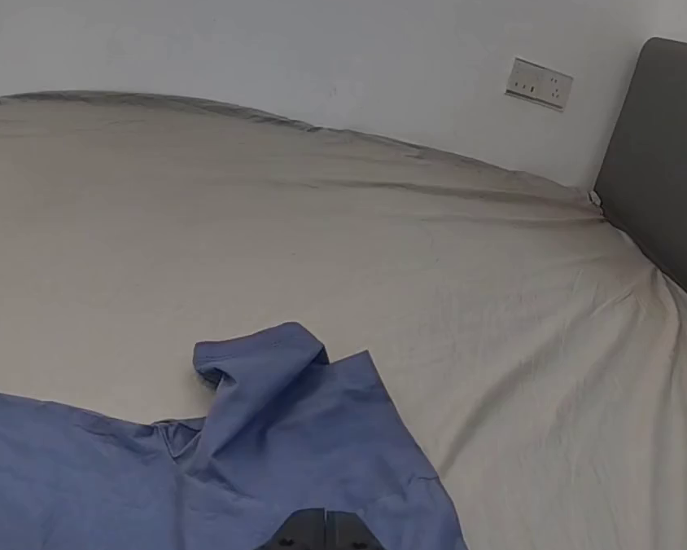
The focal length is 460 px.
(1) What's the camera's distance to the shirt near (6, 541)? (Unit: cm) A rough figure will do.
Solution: 21 cm.
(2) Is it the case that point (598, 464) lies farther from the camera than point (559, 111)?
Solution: no
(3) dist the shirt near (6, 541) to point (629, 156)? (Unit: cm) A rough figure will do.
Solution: Roughly 137 cm in a straight line.
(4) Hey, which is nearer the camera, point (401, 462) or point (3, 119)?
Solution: Point (401, 462), by the look of it.
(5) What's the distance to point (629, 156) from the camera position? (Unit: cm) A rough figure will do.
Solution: It's roughly 105 cm from the lens.
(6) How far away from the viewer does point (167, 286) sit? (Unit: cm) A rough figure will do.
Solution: 47 cm from the camera.
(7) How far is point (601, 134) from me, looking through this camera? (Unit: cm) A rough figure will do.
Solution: 118 cm from the camera.
